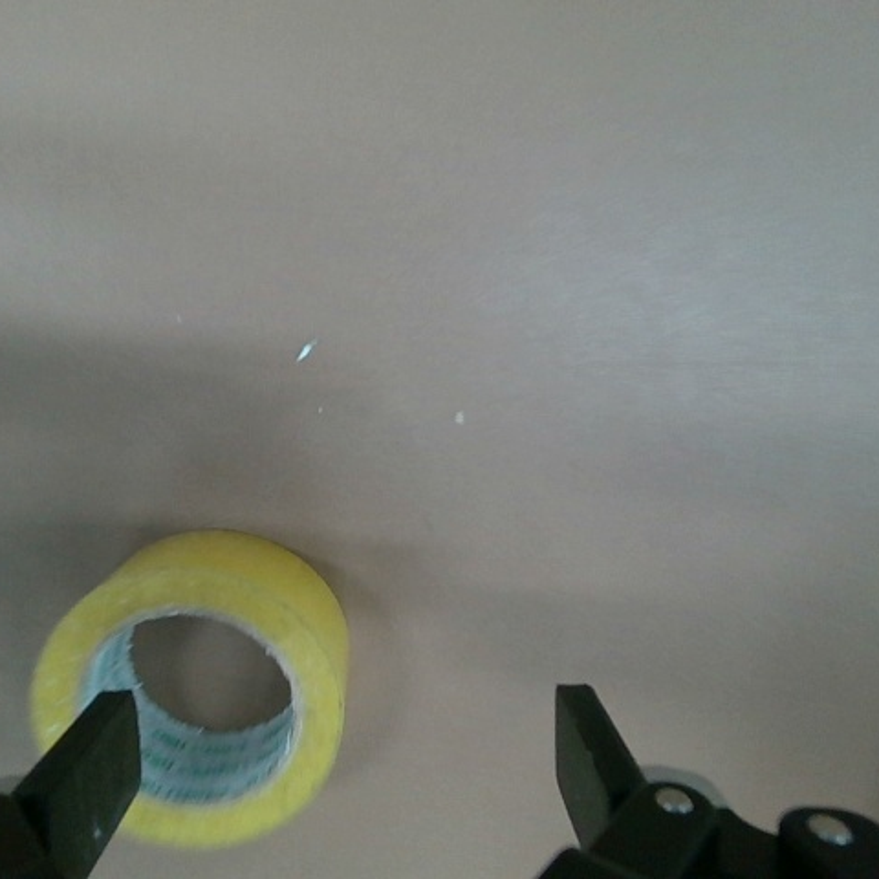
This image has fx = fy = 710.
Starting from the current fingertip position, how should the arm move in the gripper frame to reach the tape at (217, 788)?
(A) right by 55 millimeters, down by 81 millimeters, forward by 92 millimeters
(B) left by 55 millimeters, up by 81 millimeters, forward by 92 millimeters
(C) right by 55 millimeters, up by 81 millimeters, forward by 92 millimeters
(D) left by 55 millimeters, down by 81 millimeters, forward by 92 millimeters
D
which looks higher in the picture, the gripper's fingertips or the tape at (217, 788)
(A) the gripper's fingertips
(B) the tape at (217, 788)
A
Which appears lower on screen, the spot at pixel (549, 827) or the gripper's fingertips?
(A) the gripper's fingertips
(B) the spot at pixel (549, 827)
B
